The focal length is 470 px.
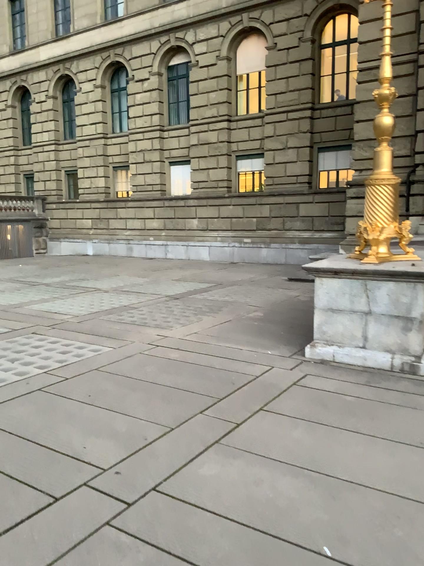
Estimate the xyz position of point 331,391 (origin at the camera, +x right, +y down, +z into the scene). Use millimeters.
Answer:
(1157, 1102, 4516)

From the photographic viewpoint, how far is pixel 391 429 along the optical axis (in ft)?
12.2

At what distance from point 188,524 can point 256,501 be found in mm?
446

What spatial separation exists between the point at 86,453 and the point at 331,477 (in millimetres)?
1709

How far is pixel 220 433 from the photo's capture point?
3680 millimetres

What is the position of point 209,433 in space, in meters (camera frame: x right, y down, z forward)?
(-0.01, 1.23, 3.68)

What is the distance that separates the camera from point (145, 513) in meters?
2.68

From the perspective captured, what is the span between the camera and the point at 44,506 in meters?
2.73

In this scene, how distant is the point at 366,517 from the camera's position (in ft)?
8.65

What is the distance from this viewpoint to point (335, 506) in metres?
2.74

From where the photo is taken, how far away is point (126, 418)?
3.96 m

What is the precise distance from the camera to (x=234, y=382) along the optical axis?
478 cm

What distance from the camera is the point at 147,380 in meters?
4.86

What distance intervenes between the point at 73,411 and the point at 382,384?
2971mm

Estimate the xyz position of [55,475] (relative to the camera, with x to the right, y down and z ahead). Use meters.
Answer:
(-1.02, 1.30, 3.07)
